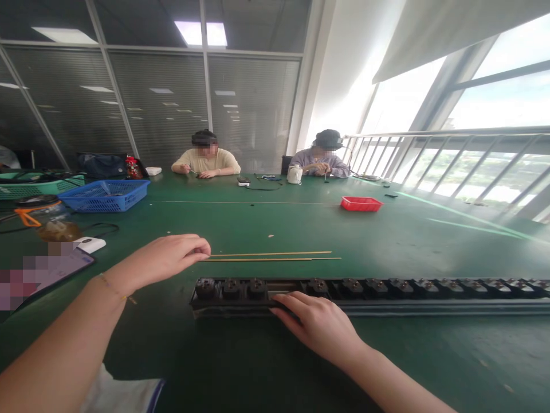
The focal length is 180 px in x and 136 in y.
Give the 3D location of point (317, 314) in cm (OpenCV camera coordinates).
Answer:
(5.2, 18.6, 23.9)

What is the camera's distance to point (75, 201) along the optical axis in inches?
24.01

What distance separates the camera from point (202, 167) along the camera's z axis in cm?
160.8

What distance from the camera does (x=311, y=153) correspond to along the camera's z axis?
65.19 inches

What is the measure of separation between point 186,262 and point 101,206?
0.689 meters

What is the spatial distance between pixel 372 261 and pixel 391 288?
19.9 centimetres

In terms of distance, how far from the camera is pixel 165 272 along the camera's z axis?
19.8cm

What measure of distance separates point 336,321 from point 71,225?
26.36 inches

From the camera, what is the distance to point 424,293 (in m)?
1.029

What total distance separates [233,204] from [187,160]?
1.086 metres

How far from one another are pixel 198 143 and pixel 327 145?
3.301 feet

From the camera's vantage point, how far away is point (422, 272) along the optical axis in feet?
3.478

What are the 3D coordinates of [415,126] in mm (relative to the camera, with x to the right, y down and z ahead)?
(1229, -950, 1853)

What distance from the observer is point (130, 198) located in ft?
2.196

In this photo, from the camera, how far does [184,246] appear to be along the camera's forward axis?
22.5 centimetres

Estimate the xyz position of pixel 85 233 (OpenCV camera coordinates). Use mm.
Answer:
(-566, 105, 457)

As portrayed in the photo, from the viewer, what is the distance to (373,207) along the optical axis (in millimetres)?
884
